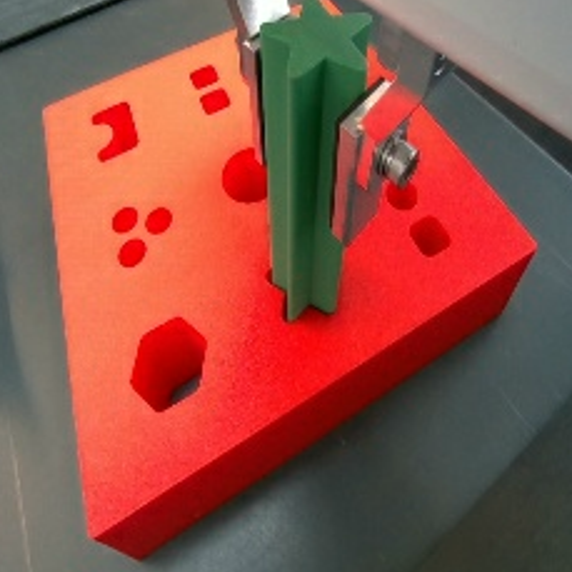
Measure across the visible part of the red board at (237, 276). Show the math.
Real size ≈ 23.6 cm
Opposite edges: (106, 83), (336, 422)
Apparent size = √((336 - 106)² + (422 - 83)²) = 410 px
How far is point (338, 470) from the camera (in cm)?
20.1
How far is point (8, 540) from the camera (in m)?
0.194
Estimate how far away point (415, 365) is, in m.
0.215
